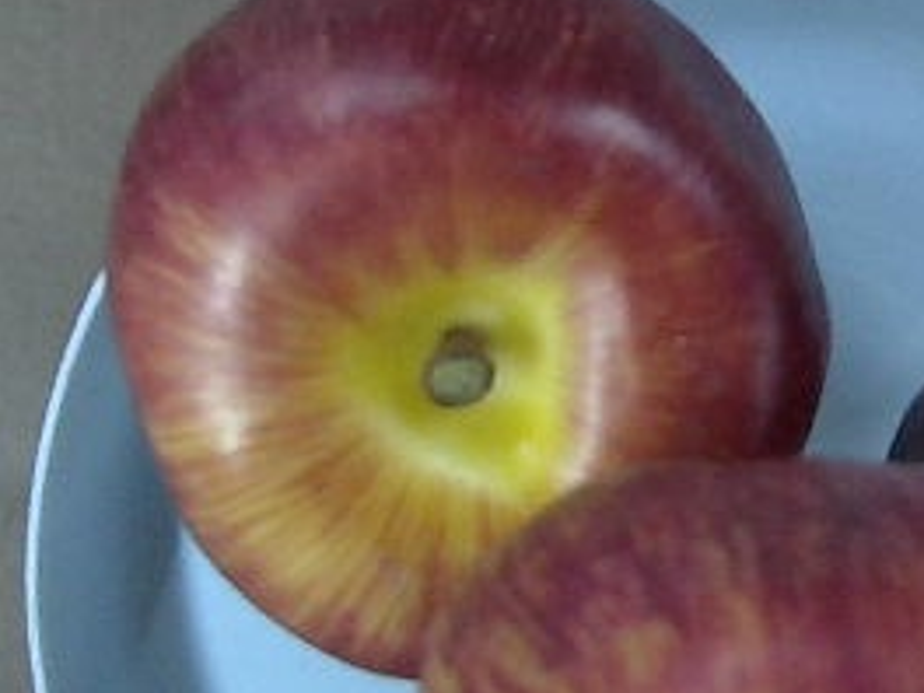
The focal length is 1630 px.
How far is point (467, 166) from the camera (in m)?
0.15
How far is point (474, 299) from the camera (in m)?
0.15
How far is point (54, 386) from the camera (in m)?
0.22
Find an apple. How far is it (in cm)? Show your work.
Location: (460, 253)
Edges: (151, 438), (743, 91)
Size in pixels = sqrt((743 - 151)**2 + (438 - 91)**2) = 686 px
Physical size ~ 6.6 cm
Distance from the camera = focal length * physical size / size in pixels = 1630 * 6.6 / 686 = 15.7 cm
